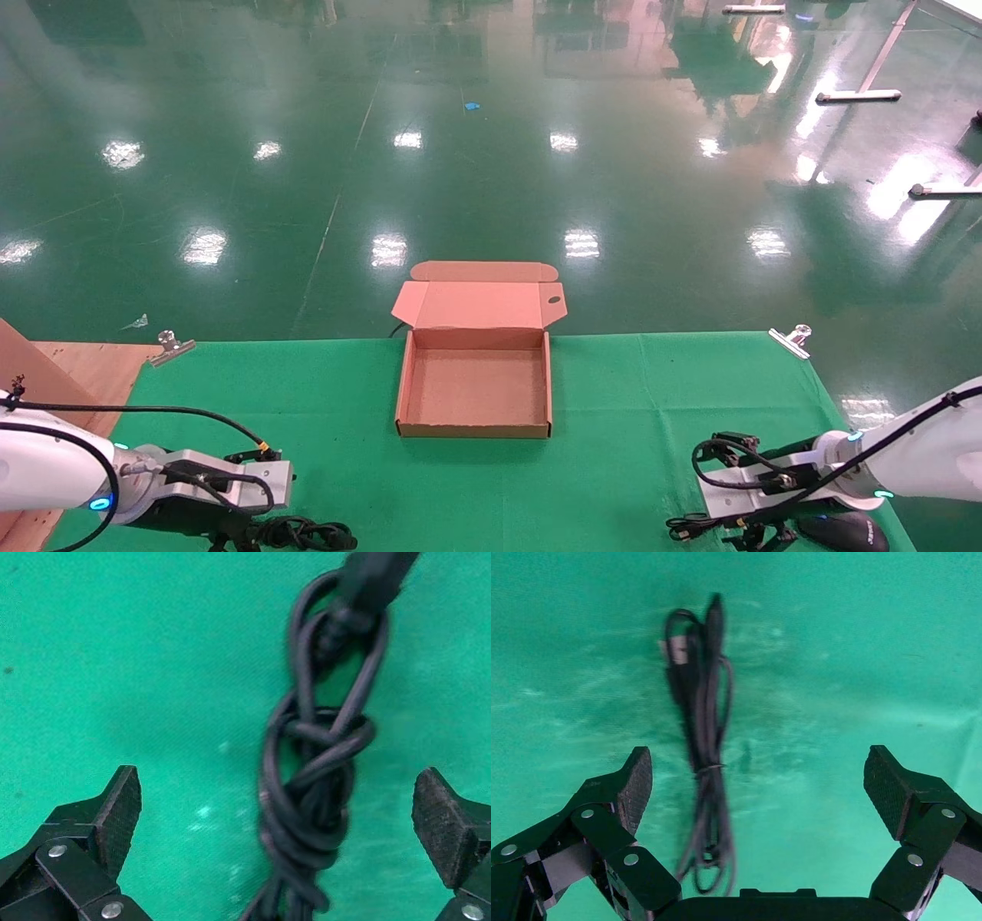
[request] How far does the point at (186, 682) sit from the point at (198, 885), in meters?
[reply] 0.095
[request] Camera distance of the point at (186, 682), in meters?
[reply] 0.194
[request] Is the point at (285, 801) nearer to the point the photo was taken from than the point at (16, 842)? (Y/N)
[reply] Y.
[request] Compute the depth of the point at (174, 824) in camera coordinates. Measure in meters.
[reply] 0.200
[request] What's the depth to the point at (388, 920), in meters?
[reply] 0.193
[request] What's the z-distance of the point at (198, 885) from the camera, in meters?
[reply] 0.201
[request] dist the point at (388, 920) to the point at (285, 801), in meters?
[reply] 0.087
